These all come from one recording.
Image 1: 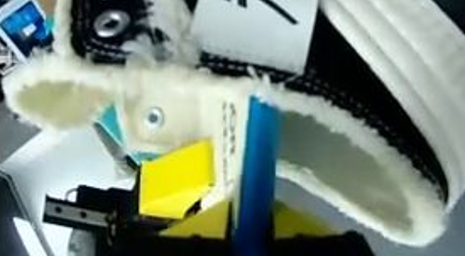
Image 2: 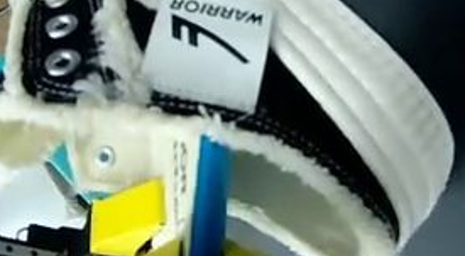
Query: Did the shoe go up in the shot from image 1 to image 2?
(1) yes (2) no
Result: 2
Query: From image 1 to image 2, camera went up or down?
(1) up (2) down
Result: 1
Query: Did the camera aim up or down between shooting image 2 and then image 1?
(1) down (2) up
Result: 1
